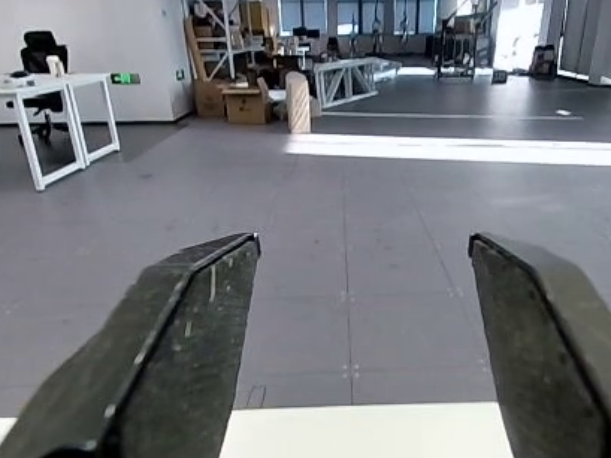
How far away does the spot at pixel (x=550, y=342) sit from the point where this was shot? About 0.061 metres
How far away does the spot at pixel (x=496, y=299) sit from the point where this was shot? About 0.083 metres
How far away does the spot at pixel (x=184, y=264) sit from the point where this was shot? About 0.077 metres
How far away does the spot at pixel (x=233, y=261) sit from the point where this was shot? About 0.088 metres
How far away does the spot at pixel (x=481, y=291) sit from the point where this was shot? About 0.093 metres
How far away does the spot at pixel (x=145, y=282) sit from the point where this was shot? About 0.074 metres
